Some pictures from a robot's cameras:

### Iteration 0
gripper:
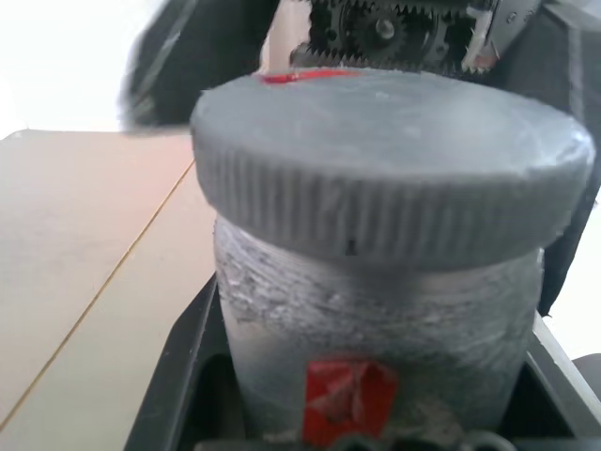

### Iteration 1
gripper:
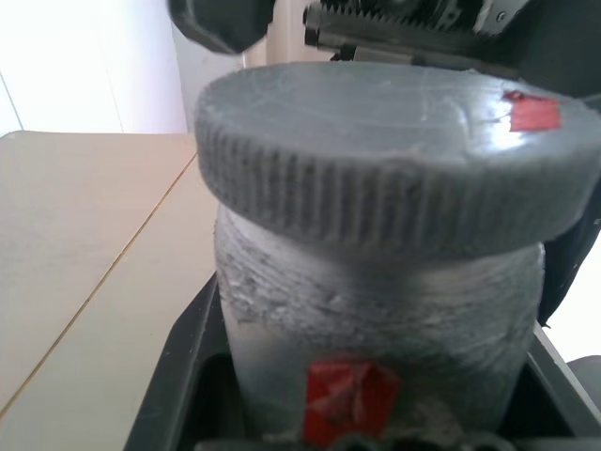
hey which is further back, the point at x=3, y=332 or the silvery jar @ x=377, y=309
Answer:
The point at x=3, y=332
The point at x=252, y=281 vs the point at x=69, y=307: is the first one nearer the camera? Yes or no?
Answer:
Yes
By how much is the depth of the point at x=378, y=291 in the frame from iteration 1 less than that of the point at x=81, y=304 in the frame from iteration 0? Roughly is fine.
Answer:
27 centimeters
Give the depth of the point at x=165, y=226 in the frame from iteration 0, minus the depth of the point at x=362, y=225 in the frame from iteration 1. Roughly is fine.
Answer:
39 centimeters
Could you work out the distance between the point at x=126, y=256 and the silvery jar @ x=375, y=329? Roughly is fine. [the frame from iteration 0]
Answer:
Approx. 39 centimeters
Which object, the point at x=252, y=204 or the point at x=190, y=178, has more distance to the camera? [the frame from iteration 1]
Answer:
The point at x=190, y=178
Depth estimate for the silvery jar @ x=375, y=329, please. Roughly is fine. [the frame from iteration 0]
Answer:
Approx. 6 centimeters
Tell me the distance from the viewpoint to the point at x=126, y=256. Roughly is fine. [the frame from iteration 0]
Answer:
Approx. 39 centimeters
